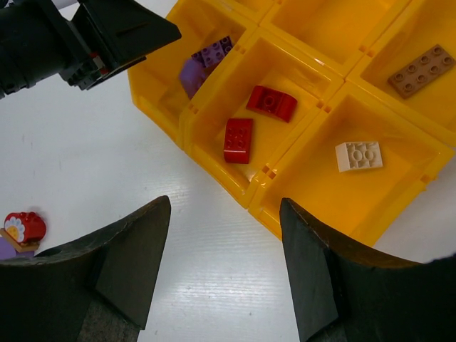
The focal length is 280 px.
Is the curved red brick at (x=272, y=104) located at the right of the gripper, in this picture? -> Yes.
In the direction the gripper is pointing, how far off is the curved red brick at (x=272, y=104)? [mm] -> 215
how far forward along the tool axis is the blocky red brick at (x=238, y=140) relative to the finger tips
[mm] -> 186
